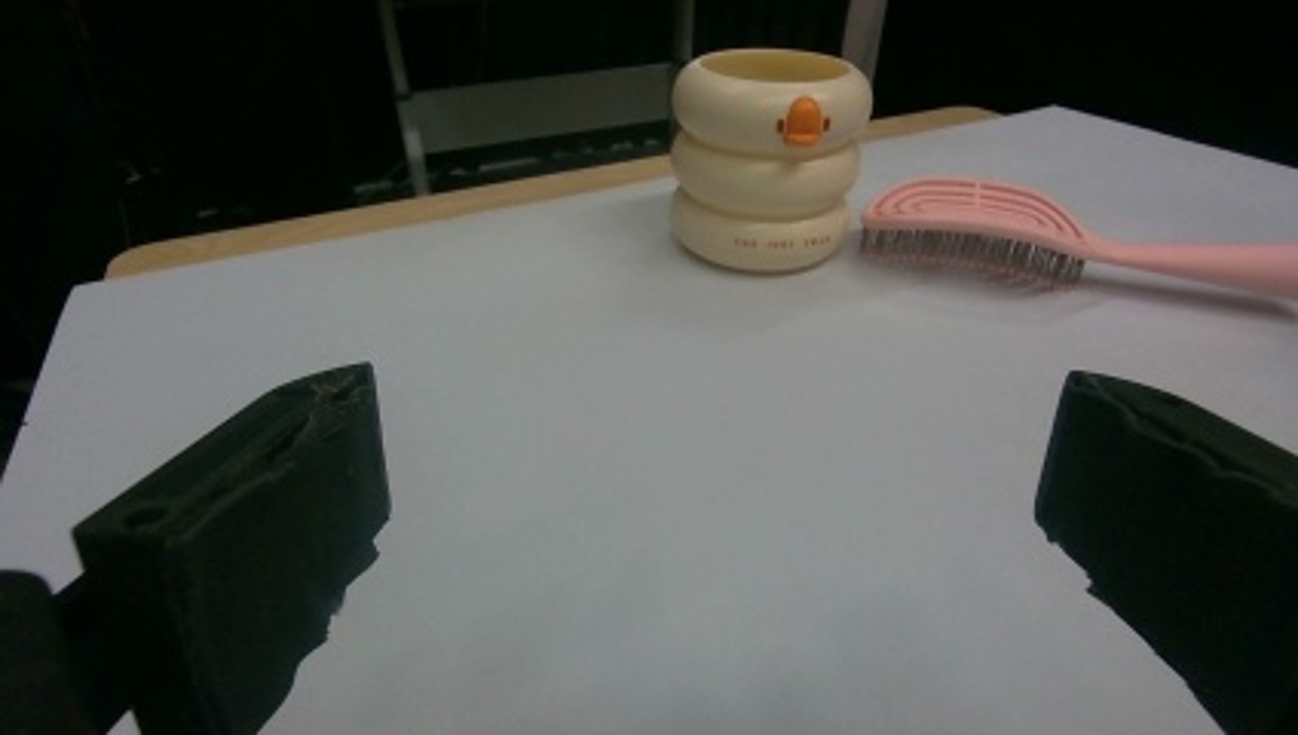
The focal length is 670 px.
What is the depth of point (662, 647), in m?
0.188
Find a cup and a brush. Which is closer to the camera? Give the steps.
Cup: pixel (772, 105), depth ≈ 31.1 cm
Brush: pixel (984, 225), depth ≈ 34.6 cm
Depths: 31.1 < 34.6
Closer to the camera: cup
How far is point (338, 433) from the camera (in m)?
0.075
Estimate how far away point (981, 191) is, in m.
0.377
